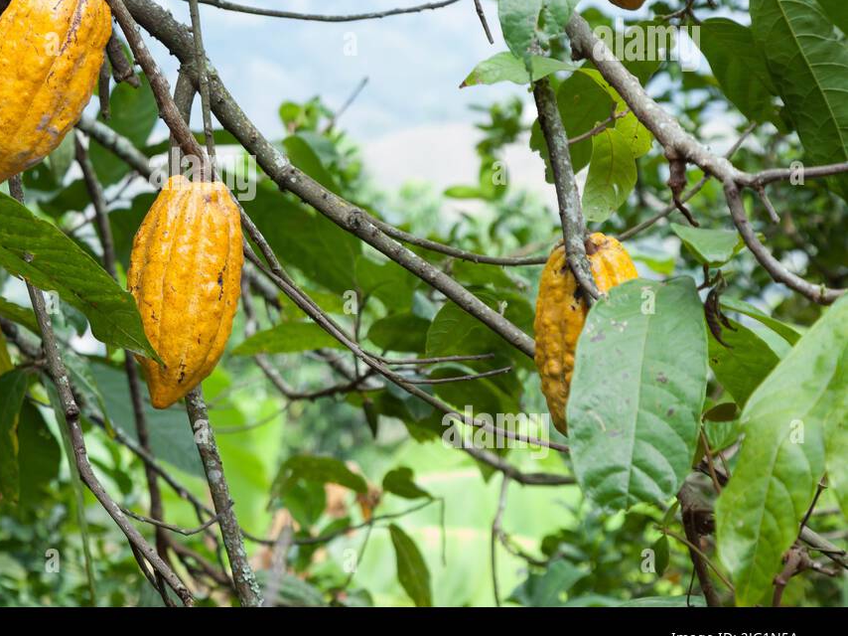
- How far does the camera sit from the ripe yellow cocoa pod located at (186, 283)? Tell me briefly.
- About 131cm from the camera.
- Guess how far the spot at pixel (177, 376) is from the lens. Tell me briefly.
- Approximately 132cm.
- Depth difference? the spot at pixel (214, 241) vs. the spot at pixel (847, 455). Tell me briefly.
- The spot at pixel (214, 241) is 20cm farther back.
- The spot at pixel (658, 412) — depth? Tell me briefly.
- About 120cm from the camera.
